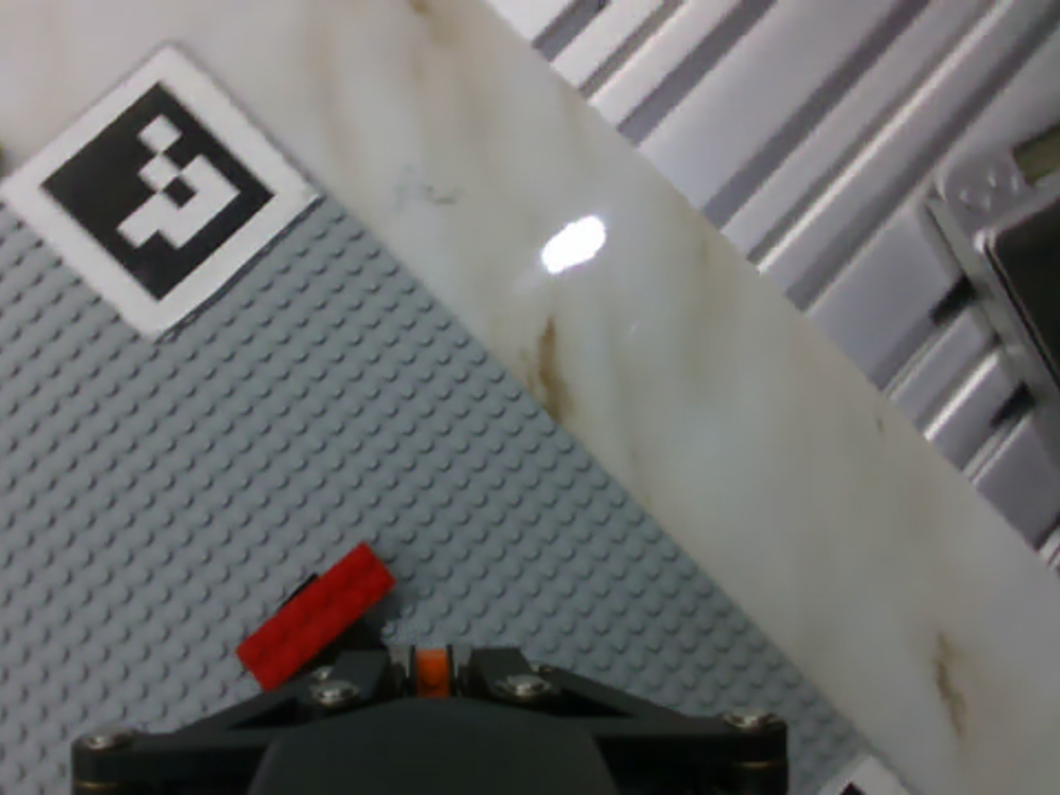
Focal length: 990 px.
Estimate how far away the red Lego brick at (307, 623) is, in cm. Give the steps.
True size ≈ 4.8 cm
Opposite edges: (252, 671), (381, 561)
Apparent size = √((381 - 252)² + (671 - 561)²) = 170 px
Depth = focal length · true size / apparent size = 990 · 4.8 / 170 = 28.0 cm
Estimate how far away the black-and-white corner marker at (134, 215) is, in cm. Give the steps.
True size ≈ 7.1 cm
Opposite edges: (77, 273), (239, 111)
Apparent size = √((239 - 77)² + (273 - 111)²) = 229 px
Depth = focal length · true size / apparent size = 990 · 7.1 / 229 = 30.7 cm
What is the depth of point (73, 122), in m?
0.309
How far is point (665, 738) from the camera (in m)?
0.123
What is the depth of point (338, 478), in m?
0.311
